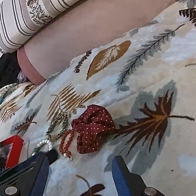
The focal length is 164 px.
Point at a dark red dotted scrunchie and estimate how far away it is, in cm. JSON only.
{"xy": [91, 128], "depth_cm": 26.3}
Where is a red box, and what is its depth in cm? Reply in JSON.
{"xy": [14, 145], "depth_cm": 39.9}
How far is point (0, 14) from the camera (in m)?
0.587
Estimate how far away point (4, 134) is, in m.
0.559
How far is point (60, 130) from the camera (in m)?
0.366
